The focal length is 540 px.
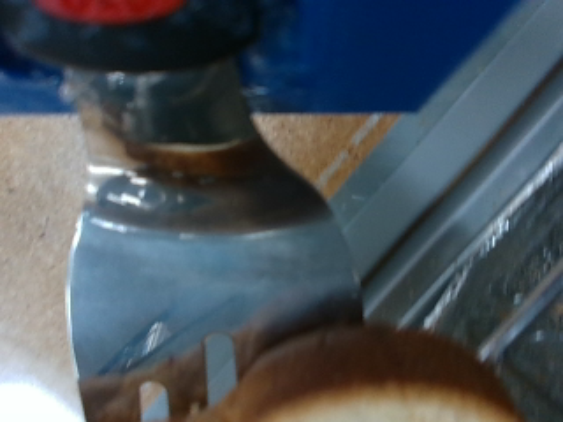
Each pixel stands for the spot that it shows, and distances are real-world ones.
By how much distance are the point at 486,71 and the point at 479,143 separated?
0.020 m

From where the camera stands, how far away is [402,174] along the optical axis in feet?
0.506

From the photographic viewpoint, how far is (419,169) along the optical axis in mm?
153

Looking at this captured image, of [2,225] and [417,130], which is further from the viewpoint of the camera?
[2,225]

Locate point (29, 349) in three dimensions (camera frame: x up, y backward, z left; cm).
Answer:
(-6.0, -23.3, 11.2)

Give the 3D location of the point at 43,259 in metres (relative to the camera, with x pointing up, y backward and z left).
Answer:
(-0.021, -0.227, 0.104)

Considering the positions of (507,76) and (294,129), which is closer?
(507,76)

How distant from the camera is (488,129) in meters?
0.149

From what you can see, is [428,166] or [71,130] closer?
[428,166]

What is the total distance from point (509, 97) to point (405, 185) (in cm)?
3.7

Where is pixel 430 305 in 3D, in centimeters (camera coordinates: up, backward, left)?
(-2.7, -14.9, -3.9)

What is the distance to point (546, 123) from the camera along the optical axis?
14.1 cm

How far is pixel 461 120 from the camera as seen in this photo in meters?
0.151

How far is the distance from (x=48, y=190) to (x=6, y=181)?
1.7cm

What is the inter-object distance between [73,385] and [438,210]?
0.584 feet

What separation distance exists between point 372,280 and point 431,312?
0.72 inches

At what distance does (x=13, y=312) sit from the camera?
231mm

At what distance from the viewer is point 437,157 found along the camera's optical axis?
0.500 feet

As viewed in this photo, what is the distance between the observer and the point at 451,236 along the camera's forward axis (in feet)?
0.480

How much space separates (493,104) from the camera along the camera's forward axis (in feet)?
0.492
